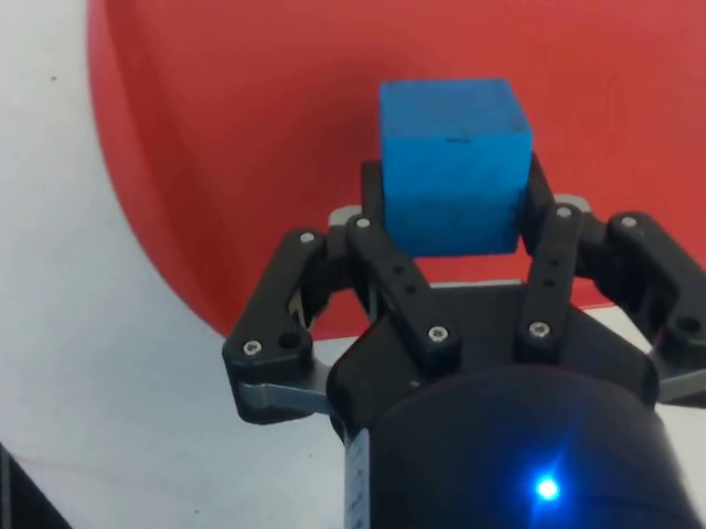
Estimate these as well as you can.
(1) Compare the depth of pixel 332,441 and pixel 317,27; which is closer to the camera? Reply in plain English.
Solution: Going with pixel 317,27.
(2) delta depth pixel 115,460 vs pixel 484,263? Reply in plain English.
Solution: That's about 13.0 cm.
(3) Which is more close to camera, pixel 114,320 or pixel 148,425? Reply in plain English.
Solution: Looks like pixel 114,320.
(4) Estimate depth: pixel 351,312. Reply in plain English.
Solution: That's 44.4 cm.
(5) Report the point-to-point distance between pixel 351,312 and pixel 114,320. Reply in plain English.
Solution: Somewhere around 15.9 cm.
